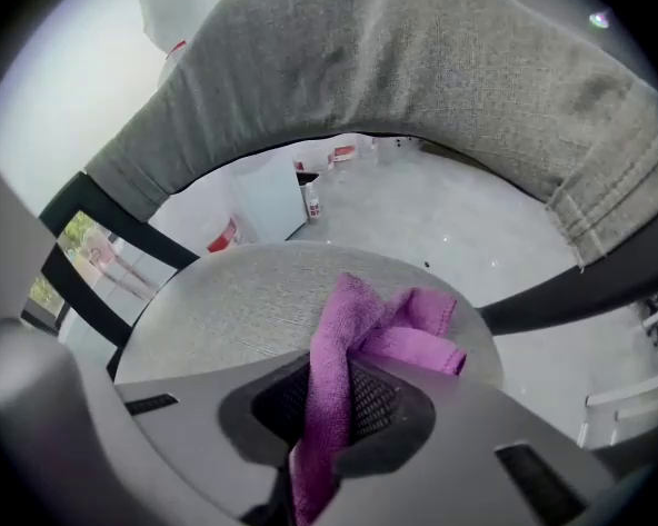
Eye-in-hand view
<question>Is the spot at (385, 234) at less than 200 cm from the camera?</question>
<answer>yes</answer>
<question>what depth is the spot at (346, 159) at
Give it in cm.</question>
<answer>106.3 cm</answer>
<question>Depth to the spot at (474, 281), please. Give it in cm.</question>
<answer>57.3 cm</answer>
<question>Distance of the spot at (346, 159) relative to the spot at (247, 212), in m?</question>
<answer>0.824 m</answer>
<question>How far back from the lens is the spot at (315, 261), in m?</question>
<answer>0.181 m</answer>
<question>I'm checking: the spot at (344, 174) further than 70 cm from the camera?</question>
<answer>yes</answer>
